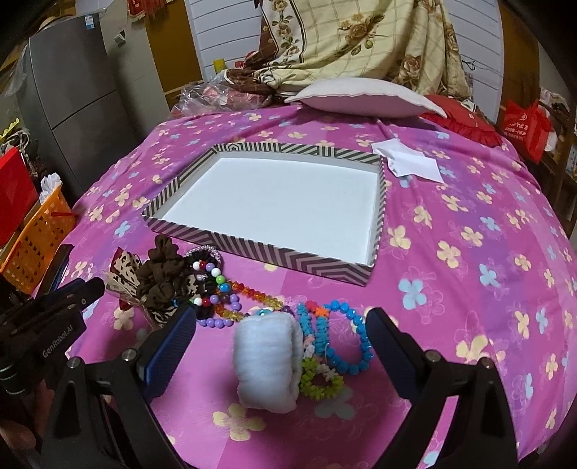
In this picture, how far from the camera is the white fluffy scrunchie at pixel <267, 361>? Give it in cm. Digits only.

14.4

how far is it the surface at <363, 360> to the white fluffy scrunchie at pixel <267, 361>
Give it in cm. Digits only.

8.6

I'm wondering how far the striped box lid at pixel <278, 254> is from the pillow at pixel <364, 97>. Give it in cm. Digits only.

47.6

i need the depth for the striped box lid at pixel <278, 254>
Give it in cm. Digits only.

22.3

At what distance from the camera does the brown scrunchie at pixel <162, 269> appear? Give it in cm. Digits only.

20.2

